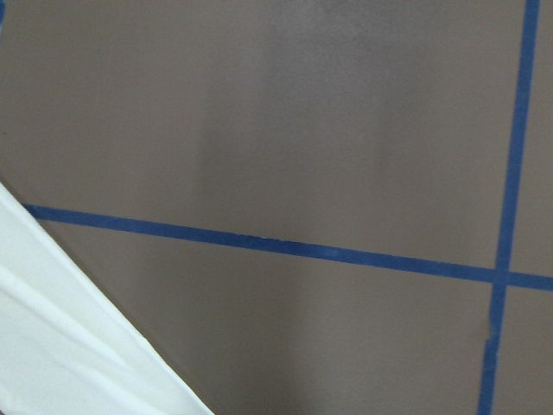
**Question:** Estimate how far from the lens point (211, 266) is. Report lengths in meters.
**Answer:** Roughly 0.295 m.

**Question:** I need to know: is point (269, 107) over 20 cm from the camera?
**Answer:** yep

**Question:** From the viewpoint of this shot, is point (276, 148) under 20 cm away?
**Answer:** nope

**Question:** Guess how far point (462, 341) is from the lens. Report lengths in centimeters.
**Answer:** Point (462, 341) sits about 28.3 cm away.

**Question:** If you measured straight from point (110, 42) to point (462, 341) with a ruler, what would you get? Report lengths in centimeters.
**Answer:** Just about 34.0 cm.

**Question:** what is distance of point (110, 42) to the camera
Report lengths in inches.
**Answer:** I'd say 11.9 in.

